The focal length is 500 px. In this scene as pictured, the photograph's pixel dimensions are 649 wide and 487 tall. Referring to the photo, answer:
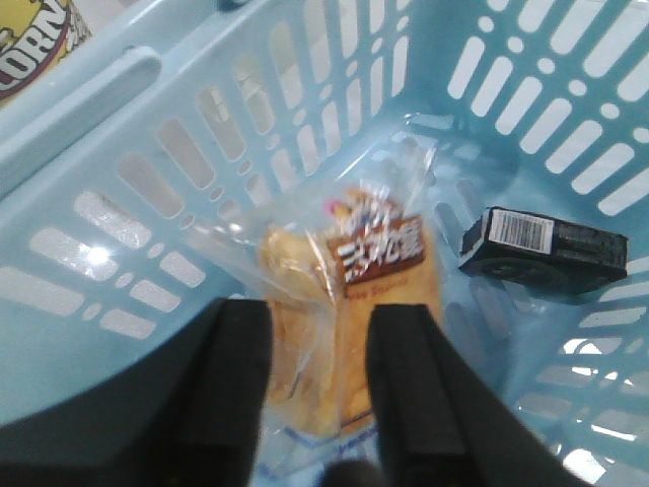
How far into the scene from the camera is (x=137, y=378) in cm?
8.0

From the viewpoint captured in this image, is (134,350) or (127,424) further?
(134,350)

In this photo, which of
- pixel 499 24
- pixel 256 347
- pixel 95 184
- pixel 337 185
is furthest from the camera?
pixel 337 185

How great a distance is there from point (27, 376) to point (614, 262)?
26.7cm

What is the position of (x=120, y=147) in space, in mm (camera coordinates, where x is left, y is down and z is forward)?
(71, -25, 173)

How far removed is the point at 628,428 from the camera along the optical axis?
0.565 feet

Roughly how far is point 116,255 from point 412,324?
15.3 centimetres

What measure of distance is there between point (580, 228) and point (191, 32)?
8.31 inches

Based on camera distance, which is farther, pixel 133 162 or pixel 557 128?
pixel 557 128

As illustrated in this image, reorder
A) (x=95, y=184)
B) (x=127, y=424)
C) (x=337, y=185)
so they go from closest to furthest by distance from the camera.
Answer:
1. (x=127, y=424)
2. (x=95, y=184)
3. (x=337, y=185)

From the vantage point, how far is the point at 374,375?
0.103m

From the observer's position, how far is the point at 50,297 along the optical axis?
196 mm

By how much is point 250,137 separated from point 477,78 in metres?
0.147

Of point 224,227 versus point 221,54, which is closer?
point 221,54

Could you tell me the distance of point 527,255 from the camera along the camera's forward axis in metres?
0.257

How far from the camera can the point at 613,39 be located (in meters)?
0.219

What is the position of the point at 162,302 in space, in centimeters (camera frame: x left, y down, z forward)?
(8.9, 4.5, 27.4)

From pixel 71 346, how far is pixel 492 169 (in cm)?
26.2

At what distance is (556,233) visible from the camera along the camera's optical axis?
25.9 cm

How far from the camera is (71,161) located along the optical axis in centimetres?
16.2

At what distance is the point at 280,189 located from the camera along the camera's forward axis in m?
0.292

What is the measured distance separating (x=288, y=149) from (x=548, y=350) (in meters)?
0.182

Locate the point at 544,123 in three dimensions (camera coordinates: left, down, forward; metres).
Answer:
(-0.123, -0.055, 0.282)
